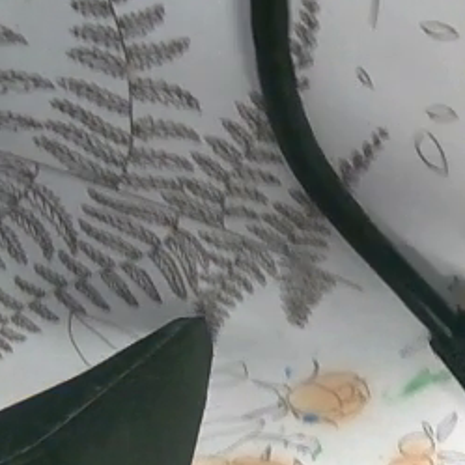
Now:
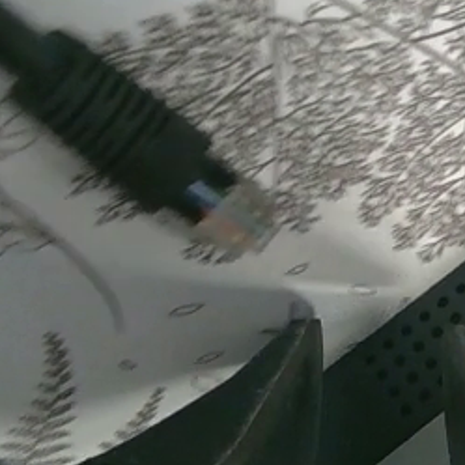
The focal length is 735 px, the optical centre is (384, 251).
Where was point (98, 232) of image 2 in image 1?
out of view
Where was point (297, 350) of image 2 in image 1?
on the gripper
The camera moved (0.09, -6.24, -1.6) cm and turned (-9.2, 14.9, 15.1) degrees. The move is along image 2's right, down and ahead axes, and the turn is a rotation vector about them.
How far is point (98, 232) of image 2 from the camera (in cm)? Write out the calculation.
Same point in image 1: out of view, so can't triangulate
Depth by eye: about 10.7 cm
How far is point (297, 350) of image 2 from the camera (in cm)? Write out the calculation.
Same point in image 1: it moves with the camera, so can't triangulate
Depth by eye: about 12.2 cm
